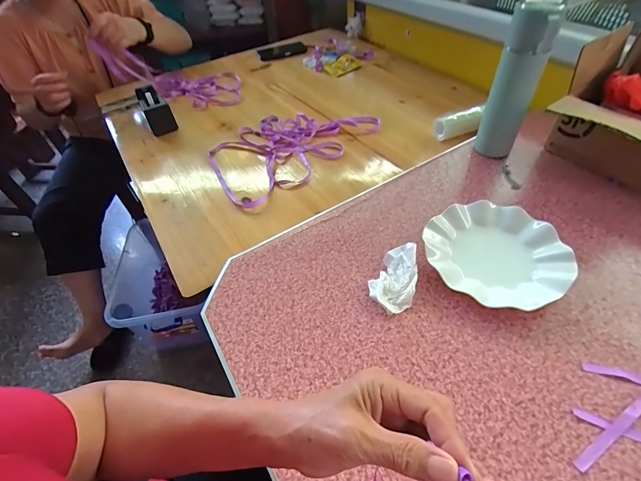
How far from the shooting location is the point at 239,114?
89.4cm

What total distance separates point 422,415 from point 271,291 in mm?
282

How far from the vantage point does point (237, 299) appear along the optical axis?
1.517 feet

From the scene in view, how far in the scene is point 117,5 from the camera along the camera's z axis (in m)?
1.316

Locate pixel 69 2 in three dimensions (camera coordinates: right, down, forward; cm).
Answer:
(-87.4, -83.1, 115.4)

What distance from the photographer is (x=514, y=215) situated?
500mm

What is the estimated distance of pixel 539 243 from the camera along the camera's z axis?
1.530 ft

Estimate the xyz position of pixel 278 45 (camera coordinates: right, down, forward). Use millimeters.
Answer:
(-144, -664, 1130)

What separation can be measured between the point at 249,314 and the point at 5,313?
4.713 ft

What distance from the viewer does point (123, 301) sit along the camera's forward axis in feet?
4.352

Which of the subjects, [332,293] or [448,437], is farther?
[332,293]

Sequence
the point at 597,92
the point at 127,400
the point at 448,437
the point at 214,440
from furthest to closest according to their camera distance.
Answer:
the point at 597,92 → the point at 127,400 → the point at 214,440 → the point at 448,437

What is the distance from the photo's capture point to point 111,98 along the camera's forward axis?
946mm

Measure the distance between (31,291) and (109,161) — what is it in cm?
68.9

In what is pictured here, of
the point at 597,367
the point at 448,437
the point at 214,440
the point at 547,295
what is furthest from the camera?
the point at 547,295

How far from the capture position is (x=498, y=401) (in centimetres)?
35.3

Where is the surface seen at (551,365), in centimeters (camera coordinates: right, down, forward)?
(26.1, 14.1, 37.4)

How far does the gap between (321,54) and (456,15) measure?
0.580 m

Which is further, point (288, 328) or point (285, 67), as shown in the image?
point (285, 67)

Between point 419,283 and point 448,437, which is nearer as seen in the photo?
point 448,437

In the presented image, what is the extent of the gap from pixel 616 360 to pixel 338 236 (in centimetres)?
36.7

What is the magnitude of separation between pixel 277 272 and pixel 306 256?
49mm

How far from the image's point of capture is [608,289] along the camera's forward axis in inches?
16.90
